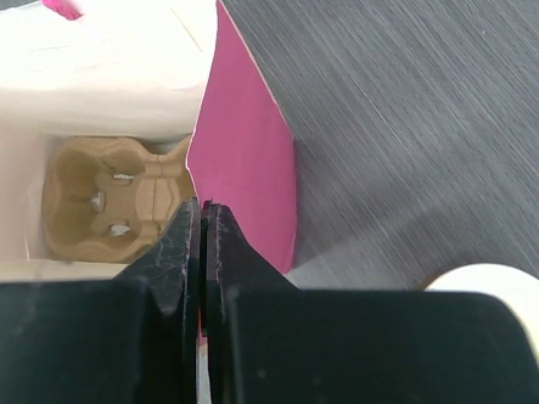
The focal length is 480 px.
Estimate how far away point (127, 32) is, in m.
0.180
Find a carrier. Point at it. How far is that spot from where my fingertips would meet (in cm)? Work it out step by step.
Where the fingertips would meet: pixel (207, 215), depth ≈ 14.9 cm
Carrier: pixel (117, 195), depth ≈ 40.6 cm
Forward = object depth − fingertip depth = 40.6 − 14.9 = 25.7 cm
Right of the fingertips ≈ -8.1 cm
Down from the fingertips ≈ 1.4 cm
Straight-line distance = √(forward² + right² + down²) = √(25.7² + (-8.1)² + 1.4²) = 27.0 cm
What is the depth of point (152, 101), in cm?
27.5
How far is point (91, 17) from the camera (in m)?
0.169
